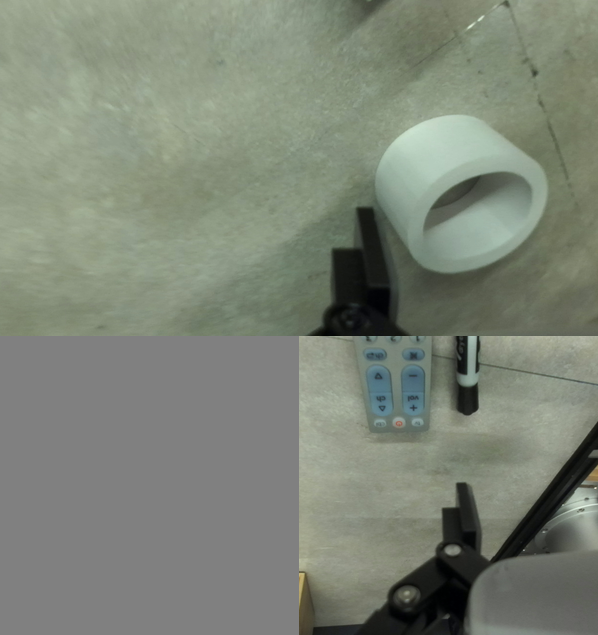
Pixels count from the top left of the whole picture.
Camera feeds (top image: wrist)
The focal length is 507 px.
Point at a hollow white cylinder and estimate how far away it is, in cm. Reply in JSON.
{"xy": [418, 174], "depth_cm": 21.2}
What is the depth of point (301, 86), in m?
0.209
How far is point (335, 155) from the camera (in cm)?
23.1
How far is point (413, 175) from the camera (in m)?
0.214
